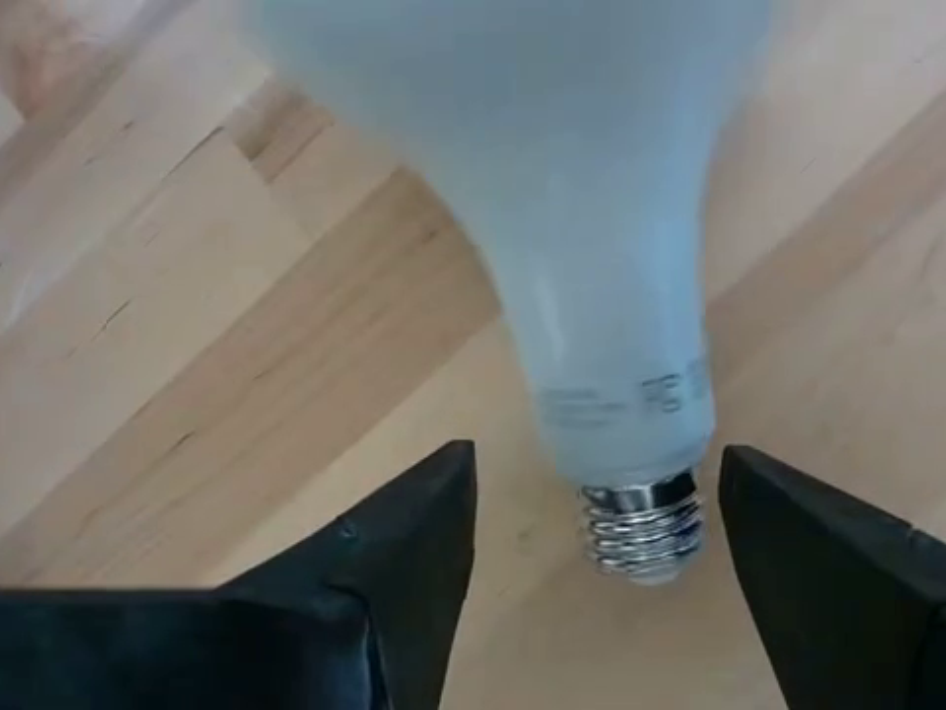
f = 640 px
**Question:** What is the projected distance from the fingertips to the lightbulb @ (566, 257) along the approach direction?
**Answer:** 0.5 in

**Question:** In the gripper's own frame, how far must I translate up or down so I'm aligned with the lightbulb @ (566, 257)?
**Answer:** 1.4 in up

